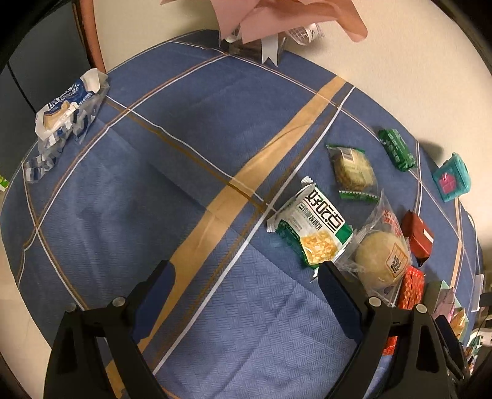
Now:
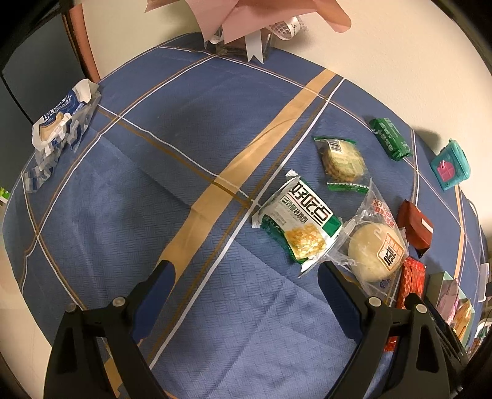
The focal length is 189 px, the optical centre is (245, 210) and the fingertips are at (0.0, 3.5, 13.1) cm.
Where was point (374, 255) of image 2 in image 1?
[382, 263]
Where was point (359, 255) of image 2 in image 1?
[368, 262]
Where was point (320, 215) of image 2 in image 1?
[333, 223]
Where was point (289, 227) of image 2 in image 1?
[304, 233]
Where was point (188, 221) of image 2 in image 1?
[202, 222]
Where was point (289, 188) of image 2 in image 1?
[305, 195]
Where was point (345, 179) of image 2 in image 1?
[355, 188]
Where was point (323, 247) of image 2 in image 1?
[335, 254]
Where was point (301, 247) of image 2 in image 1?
[315, 253]
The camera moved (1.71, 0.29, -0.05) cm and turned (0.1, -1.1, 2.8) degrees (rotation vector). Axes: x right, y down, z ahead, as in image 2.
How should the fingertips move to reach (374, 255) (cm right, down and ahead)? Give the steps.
In image 1: (382, 263)
Lens distortion: too large to triangulate
Estimated depth ≈ 12.6 cm
Right of the camera ≈ 10.6 cm
Down from the camera ≈ 3.7 cm
From the fingertips = (right, down, depth) − fingertips = (10.6, 3.7, 12.6) − (0.0, 3.5, 13.1) = (10.6, 0.2, -0.5) cm
Would closing now pinch that exact spot? no
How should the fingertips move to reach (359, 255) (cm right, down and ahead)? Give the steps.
In image 1: (368, 262)
Lens distortion: too large to triangulate
Estimated depth ≈ 13.8 cm
Right of the camera ≈ 9.9 cm
Down from the camera ≈ 3.8 cm
From the fingertips = (right, down, depth) − fingertips = (9.9, 3.8, 13.8) − (0.0, 3.5, 13.1) = (9.9, 0.3, 0.7) cm
Would closing now pinch that exact spot? no
